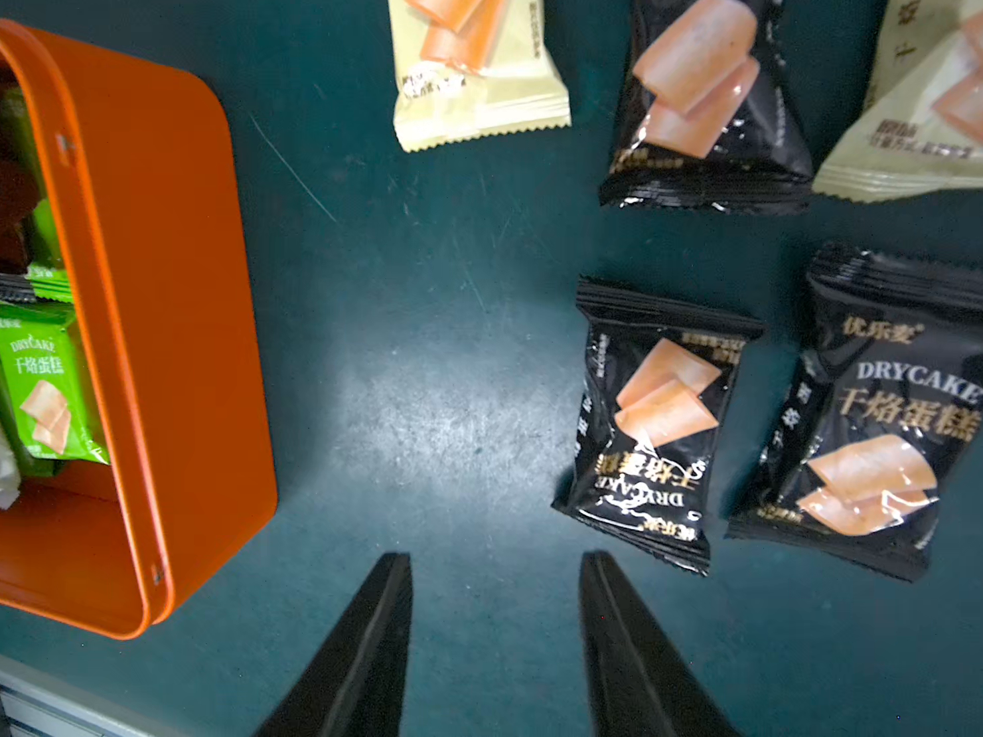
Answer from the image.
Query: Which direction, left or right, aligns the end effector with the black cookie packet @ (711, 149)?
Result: right
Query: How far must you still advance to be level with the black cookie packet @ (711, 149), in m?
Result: 0.060
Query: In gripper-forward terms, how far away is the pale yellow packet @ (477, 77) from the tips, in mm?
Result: 85
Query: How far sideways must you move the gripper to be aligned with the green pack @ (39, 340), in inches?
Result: left: 7.1
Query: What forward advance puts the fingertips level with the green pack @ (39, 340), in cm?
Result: 9.6
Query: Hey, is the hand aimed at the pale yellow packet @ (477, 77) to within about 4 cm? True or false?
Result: False
